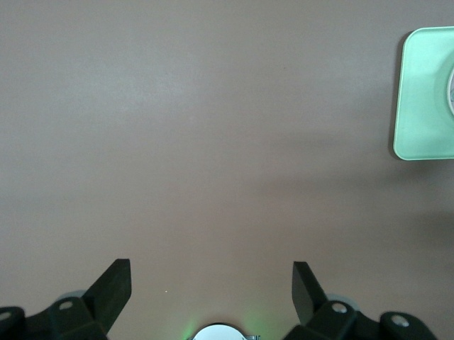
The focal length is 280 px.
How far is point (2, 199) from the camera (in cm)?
63.8
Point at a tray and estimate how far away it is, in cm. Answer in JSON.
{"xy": [421, 99], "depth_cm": 57.8}
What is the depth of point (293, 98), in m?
0.58
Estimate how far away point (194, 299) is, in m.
0.70
